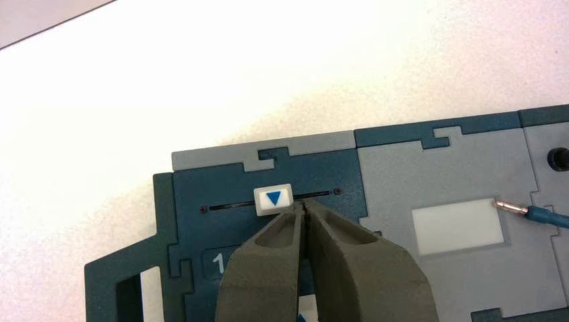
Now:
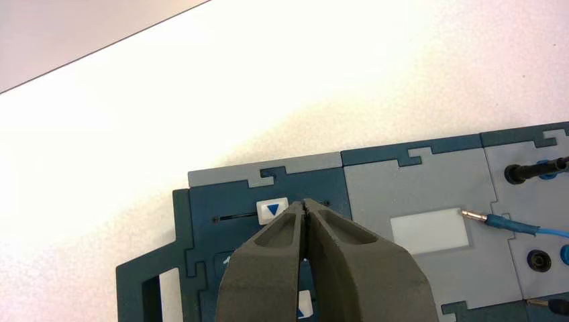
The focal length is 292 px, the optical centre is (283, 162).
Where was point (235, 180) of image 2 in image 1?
[227, 162]
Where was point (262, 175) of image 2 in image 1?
[261, 157]
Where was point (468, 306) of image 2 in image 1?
[503, 315]
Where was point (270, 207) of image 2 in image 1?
[269, 195]
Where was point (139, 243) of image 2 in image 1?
[123, 235]
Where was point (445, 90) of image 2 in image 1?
[467, 67]
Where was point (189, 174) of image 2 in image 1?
[173, 155]
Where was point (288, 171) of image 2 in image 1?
[291, 152]
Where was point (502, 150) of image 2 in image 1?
[545, 131]
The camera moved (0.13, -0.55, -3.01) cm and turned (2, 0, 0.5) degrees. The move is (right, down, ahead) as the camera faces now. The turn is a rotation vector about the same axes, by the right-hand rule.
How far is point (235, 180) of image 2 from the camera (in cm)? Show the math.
Match in image 1: (227, 162)
Lens distortion: small
Corrected for the turn = (227, 162) rotated by (-2, 0, -0.5) degrees = (227, 173)
Parallax in x = 227 - 235 = -8 px, too small to triangulate
Depth ~ 18.3 cm
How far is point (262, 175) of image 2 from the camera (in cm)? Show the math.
Match in image 1: (261, 157)
Lens distortion: small
Corrected for the turn = (261, 157) rotated by (-2, 0, -0.5) degrees = (261, 167)
Parallax in y = 167 - 175 = -8 px, too small to triangulate
Depth ~ 18.4 cm
